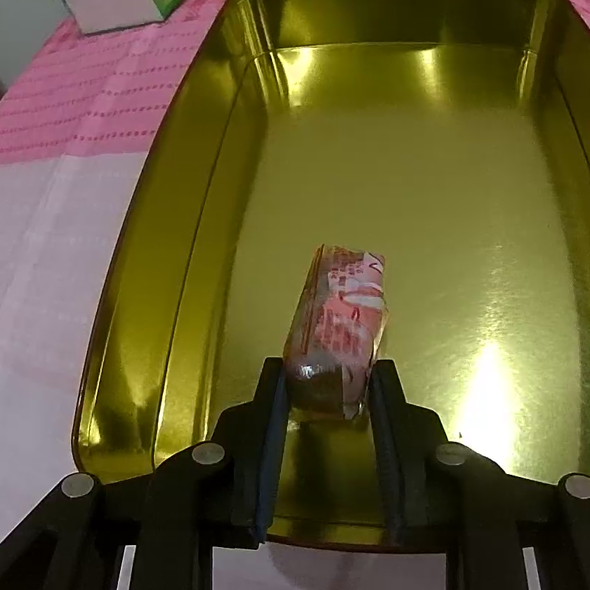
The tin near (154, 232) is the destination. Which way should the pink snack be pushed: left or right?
left

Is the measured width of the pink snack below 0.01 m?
no

